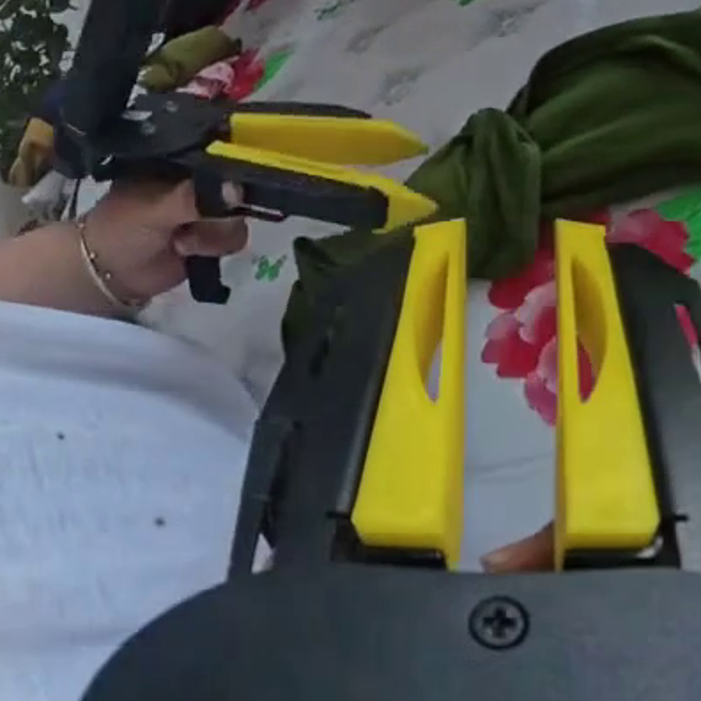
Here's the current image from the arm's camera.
<question>What's nearer the camera in this picture, point column 294, row 25 or point column 432, row 608?
Options: point column 432, row 608 | point column 294, row 25</question>
<answer>point column 432, row 608</answer>
<question>So how far away from us is point column 546, row 408 in this picture?
Options: 30.2 cm | 58.8 cm</question>
<answer>30.2 cm</answer>
<question>Give the depth of point column 358, row 71 relative to the camera.
Options: 35.8 cm | 55.7 cm</question>
<answer>55.7 cm</answer>
<question>Can you tell if point column 562, row 170 is more than 18 cm away from the camera?
Options: Yes | No</question>
<answer>Yes</answer>
<question>Calculate the distance from point column 321, row 61 to point column 546, row 408.
Options: 57.7 cm | 32.6 cm</question>
<answer>57.7 cm</answer>
<question>Does the gap between the lens and point column 321, row 61 exceed 32 cm?
Options: No | Yes</question>
<answer>Yes</answer>
<question>Tell me the distance from the viewpoint to point column 234, row 25.
Options: 94.0 cm | 47.1 cm | 187.8 cm | 23.6 cm</question>
<answer>94.0 cm</answer>
<question>Calculate the distance from point column 294, row 25 to point column 432, row 608.
Options: 51.8 cm | 89.4 cm | 30.0 cm</question>
<answer>89.4 cm</answer>
